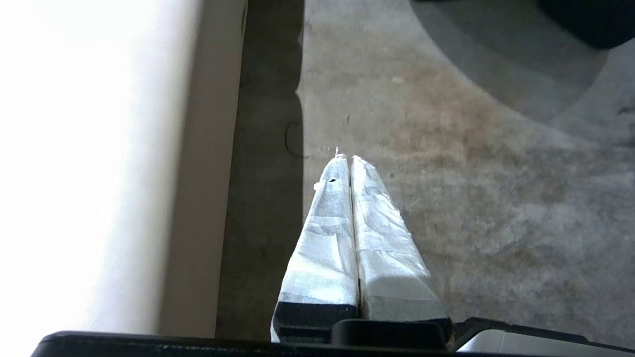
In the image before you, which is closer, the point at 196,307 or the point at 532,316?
the point at 196,307

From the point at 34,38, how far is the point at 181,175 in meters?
0.161

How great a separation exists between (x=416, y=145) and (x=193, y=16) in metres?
0.565

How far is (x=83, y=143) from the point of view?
23.8 cm

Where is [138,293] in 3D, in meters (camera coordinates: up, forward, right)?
(-0.075, 0.219, -0.123)

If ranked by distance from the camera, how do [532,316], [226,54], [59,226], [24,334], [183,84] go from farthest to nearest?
[532,316]
[226,54]
[183,84]
[59,226]
[24,334]

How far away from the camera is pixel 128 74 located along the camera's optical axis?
0.856 ft

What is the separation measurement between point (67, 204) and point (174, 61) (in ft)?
0.464

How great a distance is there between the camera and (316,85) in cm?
77.3

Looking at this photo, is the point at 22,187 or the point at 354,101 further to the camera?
the point at 354,101

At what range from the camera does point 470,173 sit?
72.6 centimetres

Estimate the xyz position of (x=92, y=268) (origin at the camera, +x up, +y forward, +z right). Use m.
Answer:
(-0.056, 0.214, -0.151)

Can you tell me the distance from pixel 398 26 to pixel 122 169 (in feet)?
2.677

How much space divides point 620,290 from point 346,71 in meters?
0.764

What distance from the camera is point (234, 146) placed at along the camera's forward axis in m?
0.713

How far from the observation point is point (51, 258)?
0.211 metres

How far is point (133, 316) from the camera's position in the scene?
0.704ft

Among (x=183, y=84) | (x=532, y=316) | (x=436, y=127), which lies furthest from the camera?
(x=436, y=127)

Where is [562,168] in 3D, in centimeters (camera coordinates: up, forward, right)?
(4.0, 74.6, 57.7)

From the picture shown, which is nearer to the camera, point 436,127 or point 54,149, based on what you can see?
point 54,149

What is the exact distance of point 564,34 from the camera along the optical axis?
0.873 metres

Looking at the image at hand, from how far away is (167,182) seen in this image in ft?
0.819

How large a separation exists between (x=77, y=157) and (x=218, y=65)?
20.8cm
